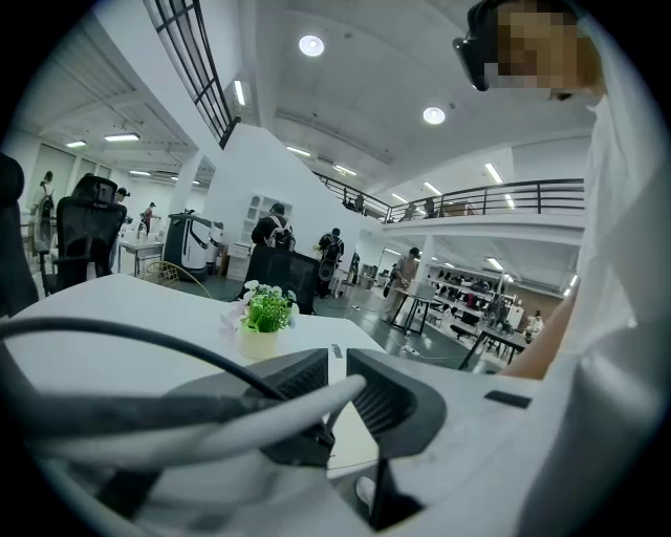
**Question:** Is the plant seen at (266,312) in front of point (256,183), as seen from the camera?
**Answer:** yep

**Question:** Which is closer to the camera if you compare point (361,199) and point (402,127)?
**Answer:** Point (402,127) is closer.

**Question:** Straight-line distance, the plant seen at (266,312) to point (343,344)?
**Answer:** That's roughly 0.32 meters.

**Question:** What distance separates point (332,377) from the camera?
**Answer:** Point (332,377) sits about 0.36 meters away.

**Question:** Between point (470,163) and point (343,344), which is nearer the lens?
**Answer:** The nearer one is point (343,344).

